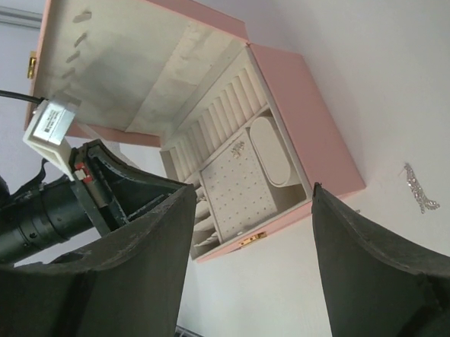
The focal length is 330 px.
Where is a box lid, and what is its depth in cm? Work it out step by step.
Pixel: (138, 47)
Edges: (43, 22), (205, 89)
Apparent size = √((205 - 43)² + (89 - 22)²) = 175 px
True size ≈ 17.4 cm
Distance from the camera = focal length · true size / apparent size = 330 · 17.4 / 175 = 32.8 cm
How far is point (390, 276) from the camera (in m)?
0.064
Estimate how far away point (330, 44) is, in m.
0.347
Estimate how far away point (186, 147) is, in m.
0.442
